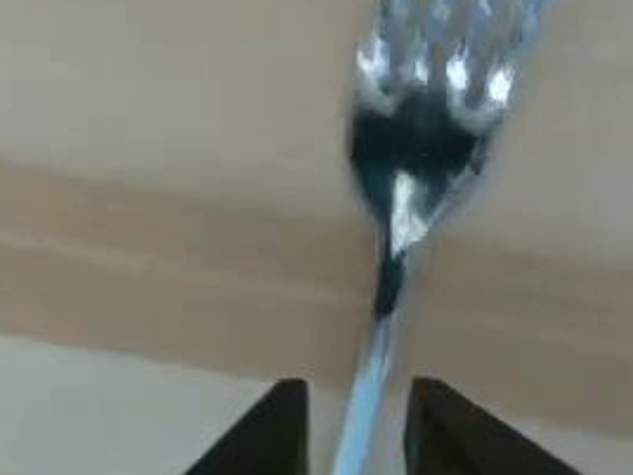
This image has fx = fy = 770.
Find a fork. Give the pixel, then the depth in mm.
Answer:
x=431, y=67, 130 millimetres
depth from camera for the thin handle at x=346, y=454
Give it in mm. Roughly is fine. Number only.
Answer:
156
